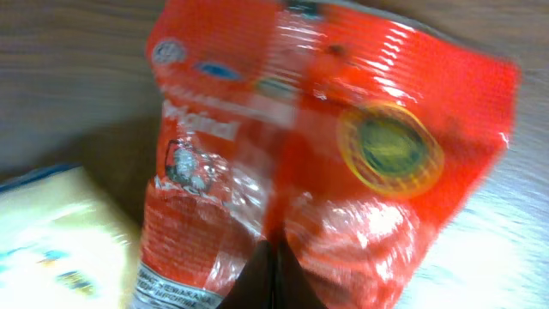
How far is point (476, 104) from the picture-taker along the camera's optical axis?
0.320 feet

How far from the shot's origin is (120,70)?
0.382 ft

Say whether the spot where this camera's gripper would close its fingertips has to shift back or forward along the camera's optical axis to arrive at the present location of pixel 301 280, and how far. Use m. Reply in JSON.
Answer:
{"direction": "back", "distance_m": 0.029}

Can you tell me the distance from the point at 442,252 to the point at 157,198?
0.121 metres

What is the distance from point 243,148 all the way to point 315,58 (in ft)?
0.144

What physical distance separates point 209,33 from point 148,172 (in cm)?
6.8

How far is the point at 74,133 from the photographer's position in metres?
0.132

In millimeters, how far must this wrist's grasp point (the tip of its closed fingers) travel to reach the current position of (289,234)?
13

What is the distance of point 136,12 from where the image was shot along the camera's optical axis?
10.7 centimetres

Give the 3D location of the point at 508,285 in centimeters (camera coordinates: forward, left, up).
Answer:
(10.9, -9.3, -5.2)

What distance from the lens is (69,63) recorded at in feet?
0.396

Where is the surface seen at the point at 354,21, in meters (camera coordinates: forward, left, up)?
(0.099, -0.030, 0.047)

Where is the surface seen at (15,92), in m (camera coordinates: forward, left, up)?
(0.132, 0.122, 0.029)

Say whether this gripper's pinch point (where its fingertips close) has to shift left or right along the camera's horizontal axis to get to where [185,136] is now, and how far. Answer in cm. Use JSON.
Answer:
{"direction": "left", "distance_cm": 3.5}

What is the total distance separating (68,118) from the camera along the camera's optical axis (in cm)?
13.0

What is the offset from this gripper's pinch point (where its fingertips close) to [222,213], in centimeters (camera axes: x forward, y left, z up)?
(1.7, 2.0, 1.1)

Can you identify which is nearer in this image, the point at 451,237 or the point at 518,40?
the point at 518,40

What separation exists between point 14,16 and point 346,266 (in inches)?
6.87

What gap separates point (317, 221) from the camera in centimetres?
10.7

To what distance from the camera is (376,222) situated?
0.110 m

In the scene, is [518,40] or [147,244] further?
[147,244]

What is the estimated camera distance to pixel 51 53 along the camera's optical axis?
0.397 feet

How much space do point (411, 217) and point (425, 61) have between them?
6.0 cm

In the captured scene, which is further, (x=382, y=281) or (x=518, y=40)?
(x=382, y=281)

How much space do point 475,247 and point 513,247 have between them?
0.012 meters
